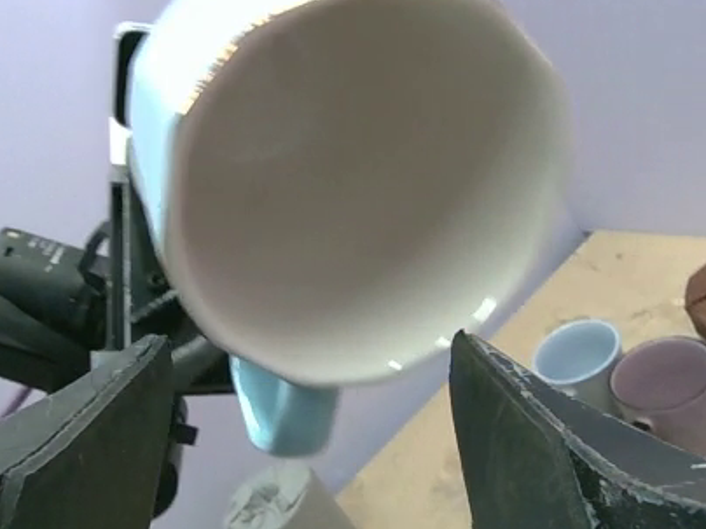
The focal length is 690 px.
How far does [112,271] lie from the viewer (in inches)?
10.32

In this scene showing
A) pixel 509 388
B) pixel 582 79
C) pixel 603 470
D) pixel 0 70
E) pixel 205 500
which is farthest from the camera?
pixel 582 79

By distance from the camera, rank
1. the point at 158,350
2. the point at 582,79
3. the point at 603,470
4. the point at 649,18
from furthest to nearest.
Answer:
the point at 582,79 → the point at 649,18 → the point at 158,350 → the point at 603,470

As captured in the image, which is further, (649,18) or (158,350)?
(649,18)

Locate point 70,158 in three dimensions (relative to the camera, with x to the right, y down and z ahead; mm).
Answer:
(-286, -108, 679)

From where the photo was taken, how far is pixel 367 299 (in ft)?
0.517

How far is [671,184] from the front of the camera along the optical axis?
0.850 m

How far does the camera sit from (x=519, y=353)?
864 millimetres

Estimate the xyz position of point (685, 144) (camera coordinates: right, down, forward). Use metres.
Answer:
(0.376, -0.137, 0.796)

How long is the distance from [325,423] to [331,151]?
0.212 feet

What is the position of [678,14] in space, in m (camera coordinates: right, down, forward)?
(0.325, -0.250, 0.702)

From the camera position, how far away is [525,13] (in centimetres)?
84.6

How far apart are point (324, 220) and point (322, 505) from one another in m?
0.593

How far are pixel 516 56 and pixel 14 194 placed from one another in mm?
637

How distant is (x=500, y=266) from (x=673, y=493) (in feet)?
0.305

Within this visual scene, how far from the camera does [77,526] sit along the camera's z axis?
0.091 metres

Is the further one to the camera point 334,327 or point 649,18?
point 649,18

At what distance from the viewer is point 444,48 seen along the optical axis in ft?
0.452

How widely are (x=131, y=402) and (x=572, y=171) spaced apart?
3.048 feet

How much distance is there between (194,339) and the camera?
220mm

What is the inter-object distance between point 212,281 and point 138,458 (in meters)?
0.035

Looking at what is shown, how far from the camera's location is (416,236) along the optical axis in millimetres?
164

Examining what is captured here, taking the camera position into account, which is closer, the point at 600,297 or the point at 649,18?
the point at 649,18
